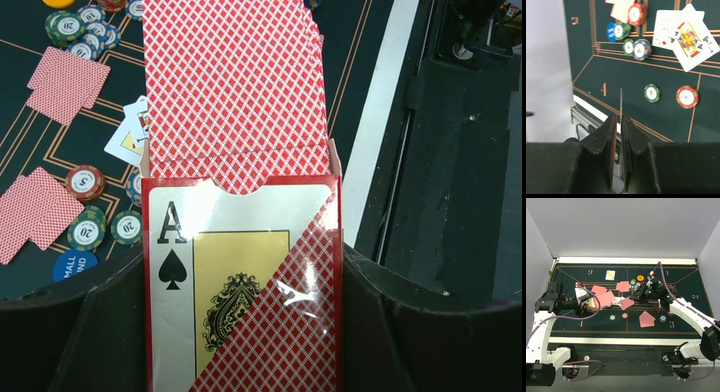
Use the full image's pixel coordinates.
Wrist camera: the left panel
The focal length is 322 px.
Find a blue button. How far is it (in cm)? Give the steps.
Position in the image: (75, 265)
Edge pixels: (53, 271), (92, 252)
Apparent size = √((92 − 53)² + (271 − 252)²) = 43 px
Real size ≈ 4.6 cm
Depth = focal length × real size ÷ apparent size = 322 × 4.6 ÷ 43 = 34.4 cm
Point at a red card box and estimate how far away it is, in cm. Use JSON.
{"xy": [245, 285], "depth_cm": 10.1}
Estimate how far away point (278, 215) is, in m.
0.103
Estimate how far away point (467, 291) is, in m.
0.374
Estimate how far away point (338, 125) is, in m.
0.421
